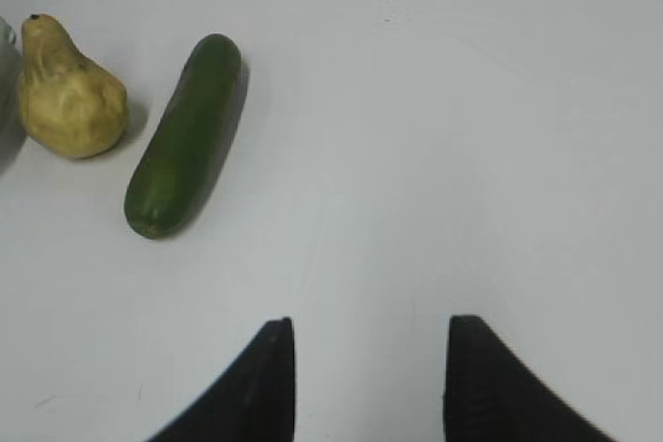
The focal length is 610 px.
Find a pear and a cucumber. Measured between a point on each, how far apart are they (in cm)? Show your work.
Pear: at (68, 92), depth: about 39.0 cm
Cucumber: at (183, 134), depth: about 39.5 cm
Gap across the image: about 7.5 cm
Depth gap = 39.5 - 39.0 = 0.5 cm
Straight-line distance = sqrt(gap across the image^2 + depth gap^2) = sqrt(7.5^2 + 0.5^2) = 7.5 cm
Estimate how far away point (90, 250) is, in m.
0.392
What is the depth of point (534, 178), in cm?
42.5
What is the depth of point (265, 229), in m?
0.402
